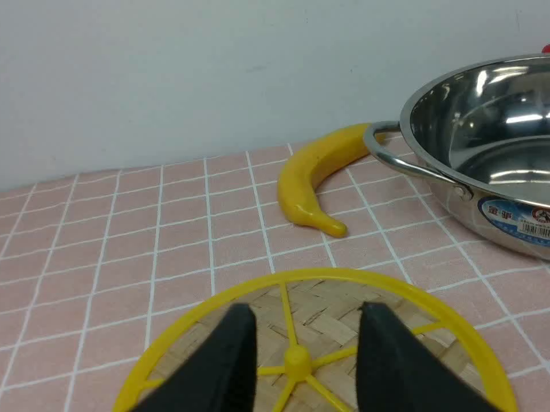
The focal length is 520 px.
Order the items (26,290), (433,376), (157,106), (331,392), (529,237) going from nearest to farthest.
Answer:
(433,376) < (331,392) < (529,237) < (26,290) < (157,106)

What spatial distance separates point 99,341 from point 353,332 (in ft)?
0.565

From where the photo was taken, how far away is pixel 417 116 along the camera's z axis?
40.8 cm

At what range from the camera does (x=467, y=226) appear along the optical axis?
36.0cm

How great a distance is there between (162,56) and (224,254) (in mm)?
199

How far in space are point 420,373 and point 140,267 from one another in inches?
13.57

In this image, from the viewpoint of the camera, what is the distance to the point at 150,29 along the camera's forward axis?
461 mm

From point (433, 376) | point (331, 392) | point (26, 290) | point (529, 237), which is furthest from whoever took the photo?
point (26, 290)

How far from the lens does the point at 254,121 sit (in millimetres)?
526

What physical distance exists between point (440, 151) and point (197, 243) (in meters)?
0.222

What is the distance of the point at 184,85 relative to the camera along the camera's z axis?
0.495 meters

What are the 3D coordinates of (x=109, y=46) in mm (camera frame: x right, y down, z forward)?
(-145, -141, 466)

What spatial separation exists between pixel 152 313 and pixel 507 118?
1.168 ft

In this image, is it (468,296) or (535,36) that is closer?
(468,296)

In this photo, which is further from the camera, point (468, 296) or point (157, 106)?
point (157, 106)

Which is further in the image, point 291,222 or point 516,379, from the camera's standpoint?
point 291,222

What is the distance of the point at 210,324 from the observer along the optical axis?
323 millimetres

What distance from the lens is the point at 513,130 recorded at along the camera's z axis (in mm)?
473

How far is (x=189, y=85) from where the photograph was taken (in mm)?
496

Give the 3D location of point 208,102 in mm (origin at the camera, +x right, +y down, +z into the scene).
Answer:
(-64, -101, 508)

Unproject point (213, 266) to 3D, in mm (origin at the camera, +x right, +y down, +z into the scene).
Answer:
(-46, 45, 390)

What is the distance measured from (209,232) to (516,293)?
0.769ft

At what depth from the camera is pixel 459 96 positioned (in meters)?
0.460
